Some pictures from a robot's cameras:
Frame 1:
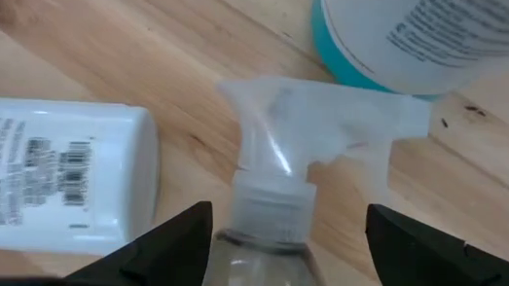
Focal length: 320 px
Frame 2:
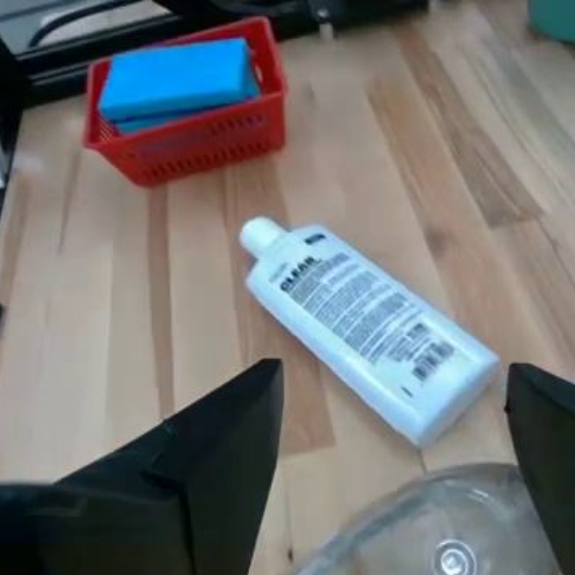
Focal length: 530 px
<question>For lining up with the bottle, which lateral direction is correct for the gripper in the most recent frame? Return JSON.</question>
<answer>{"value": "right"}</answer>
